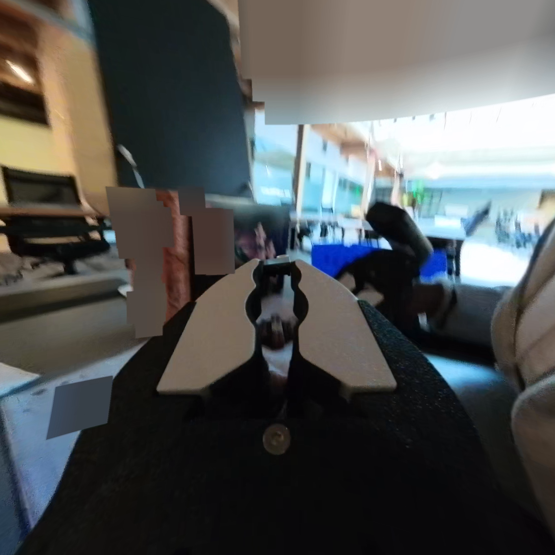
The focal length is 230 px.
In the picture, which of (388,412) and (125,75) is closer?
(388,412)

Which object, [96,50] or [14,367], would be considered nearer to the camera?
[14,367]

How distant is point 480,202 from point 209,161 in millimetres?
6144

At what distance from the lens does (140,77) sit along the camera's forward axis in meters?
0.360

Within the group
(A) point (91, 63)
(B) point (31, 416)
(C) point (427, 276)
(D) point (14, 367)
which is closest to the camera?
(B) point (31, 416)

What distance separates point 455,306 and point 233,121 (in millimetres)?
545

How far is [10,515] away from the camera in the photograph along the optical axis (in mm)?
131

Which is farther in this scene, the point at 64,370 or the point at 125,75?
the point at 125,75

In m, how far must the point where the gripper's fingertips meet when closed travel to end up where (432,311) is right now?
0.295

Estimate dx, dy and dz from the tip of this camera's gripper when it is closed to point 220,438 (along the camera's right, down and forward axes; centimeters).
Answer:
(-1.2, 4.3, -9.4)

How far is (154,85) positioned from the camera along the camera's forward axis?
376mm

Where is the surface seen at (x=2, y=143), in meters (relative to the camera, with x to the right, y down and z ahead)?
(-4.249, -2.072, 3.593)

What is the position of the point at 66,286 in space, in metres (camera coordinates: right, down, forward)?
(-0.414, 0.018, 0.458)

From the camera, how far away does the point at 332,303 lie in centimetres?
9.3

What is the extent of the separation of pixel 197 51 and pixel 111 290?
1.607 ft

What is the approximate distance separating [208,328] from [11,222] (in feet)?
6.443

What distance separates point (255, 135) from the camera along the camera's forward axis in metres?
4.901

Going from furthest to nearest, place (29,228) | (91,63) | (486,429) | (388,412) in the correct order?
(29,228), (91,63), (486,429), (388,412)

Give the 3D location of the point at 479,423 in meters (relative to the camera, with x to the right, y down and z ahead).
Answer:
(0.189, 0.136, 0.218)

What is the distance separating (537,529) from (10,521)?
1.012 ft

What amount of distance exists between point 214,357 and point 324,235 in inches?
172.68

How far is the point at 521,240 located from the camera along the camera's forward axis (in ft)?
13.797

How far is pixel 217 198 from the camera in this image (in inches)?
13.15

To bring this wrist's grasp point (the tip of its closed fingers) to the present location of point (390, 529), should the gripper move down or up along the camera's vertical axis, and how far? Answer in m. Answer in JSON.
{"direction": "down", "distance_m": 0.050}

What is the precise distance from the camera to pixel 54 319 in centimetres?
33.6

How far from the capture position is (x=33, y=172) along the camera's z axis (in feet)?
6.016

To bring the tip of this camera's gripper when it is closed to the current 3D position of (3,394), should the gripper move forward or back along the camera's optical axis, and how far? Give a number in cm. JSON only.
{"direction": "forward", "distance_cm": 6.3}
